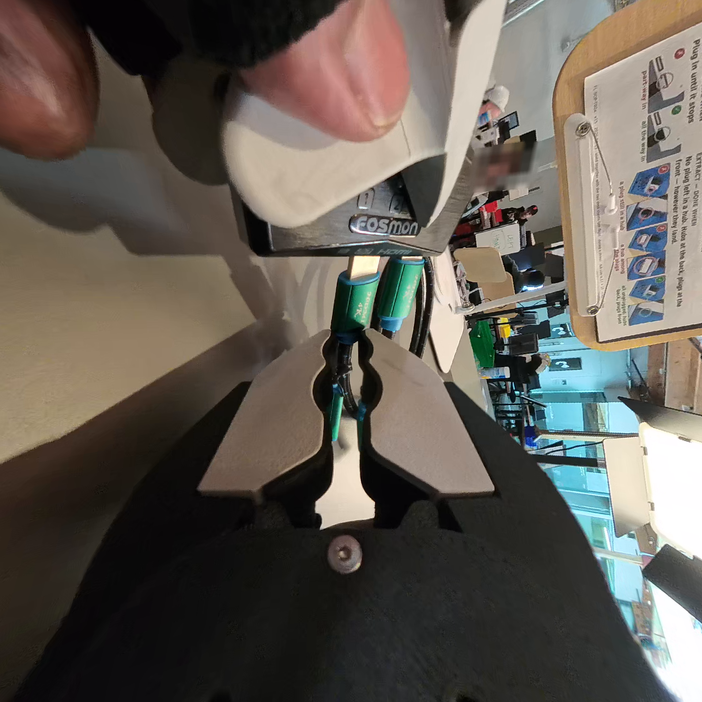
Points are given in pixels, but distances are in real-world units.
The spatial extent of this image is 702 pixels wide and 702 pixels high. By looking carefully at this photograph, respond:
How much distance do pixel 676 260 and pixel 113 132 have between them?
486 mm

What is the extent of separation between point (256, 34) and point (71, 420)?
0.333 ft

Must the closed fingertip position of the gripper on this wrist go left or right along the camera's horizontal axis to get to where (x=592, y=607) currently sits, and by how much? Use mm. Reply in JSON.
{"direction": "right", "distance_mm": 40}

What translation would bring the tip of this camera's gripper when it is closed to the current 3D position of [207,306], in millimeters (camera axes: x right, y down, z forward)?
(-58, -10, -24)

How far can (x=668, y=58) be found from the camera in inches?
10.03

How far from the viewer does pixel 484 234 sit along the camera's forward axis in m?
2.406

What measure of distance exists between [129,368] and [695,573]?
77.5cm

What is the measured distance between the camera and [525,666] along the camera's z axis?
0.127ft

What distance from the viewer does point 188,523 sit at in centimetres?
5.8

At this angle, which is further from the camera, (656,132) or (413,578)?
(656,132)

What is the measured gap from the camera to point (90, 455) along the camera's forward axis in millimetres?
86

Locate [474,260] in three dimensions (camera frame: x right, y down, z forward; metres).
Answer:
(0.687, -0.500, 1.635)

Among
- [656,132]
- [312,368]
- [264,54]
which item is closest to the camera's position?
[264,54]

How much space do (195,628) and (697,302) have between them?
51.1 centimetres

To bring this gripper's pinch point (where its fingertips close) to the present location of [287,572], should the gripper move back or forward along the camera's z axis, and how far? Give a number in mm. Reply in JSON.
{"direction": "back", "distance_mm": 97}

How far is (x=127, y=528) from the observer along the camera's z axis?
0.188 feet

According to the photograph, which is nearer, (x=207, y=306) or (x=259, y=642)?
(x=259, y=642)

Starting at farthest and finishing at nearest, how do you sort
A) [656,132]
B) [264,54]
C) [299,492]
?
[656,132]
[299,492]
[264,54]

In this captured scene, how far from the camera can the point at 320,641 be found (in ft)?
0.134

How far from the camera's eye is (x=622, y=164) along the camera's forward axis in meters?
0.296

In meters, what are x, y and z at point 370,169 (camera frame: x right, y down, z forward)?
(0.004, -0.039, 0.064)

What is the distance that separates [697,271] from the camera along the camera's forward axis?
1.041 ft

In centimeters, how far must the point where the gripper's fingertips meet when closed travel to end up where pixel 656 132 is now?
37.5

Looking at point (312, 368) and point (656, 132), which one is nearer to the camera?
point (312, 368)

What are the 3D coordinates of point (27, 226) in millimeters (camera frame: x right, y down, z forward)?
(-88, -34, 80)

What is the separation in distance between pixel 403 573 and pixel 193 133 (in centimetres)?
10.8

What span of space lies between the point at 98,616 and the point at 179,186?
0.131 meters
